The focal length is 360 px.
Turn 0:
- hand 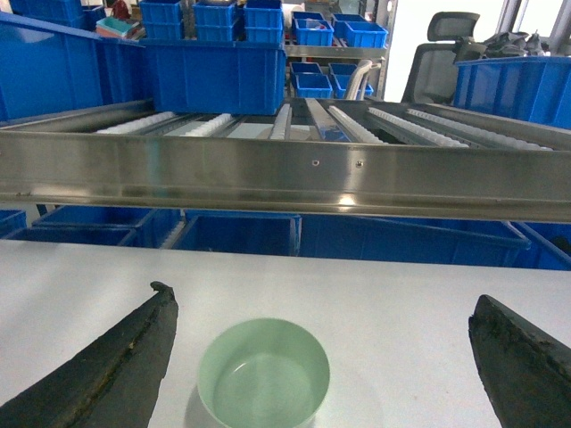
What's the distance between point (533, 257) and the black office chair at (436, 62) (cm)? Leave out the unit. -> 143.4
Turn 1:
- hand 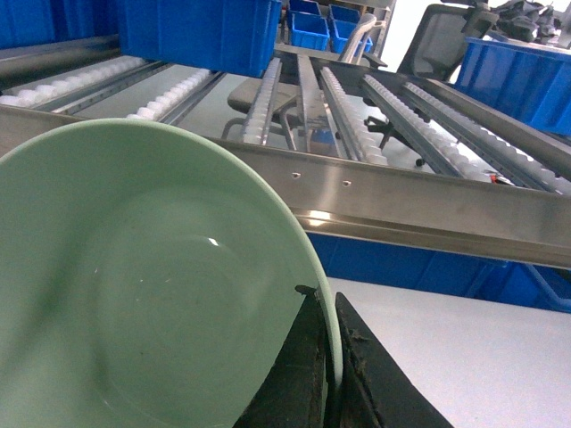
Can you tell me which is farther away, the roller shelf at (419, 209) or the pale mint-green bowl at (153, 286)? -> roller shelf
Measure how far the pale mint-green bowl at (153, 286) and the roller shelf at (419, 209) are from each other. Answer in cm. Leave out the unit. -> 36.5
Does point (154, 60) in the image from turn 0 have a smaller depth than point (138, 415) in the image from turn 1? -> no
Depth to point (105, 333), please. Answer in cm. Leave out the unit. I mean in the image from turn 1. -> 13.4
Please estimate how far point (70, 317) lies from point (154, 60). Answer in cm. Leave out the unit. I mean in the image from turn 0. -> 69.8
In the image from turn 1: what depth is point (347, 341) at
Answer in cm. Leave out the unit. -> 7.7
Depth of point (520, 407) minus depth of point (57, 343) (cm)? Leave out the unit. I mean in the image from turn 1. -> 29.2
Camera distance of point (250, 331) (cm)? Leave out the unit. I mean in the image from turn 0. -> 37.7
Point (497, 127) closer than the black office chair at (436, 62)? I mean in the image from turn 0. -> yes
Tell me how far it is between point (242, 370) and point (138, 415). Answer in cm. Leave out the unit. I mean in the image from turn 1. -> 4.5
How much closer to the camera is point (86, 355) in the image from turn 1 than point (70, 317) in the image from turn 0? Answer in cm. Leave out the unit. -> 30.6
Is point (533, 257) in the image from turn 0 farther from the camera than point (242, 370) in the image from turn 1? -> yes
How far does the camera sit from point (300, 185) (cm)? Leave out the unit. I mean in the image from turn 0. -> 48.8
